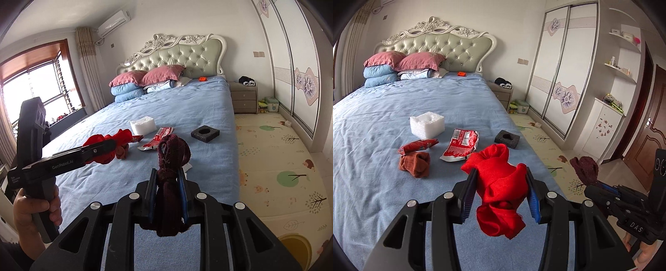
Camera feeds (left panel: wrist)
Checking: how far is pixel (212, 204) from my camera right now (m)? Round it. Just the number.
0.07

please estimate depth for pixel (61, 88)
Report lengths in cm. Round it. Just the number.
207

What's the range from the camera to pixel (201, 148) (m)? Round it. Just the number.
0.34

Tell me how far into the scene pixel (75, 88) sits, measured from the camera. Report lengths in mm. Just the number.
1933

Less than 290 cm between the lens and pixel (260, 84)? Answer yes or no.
yes

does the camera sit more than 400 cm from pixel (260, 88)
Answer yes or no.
no

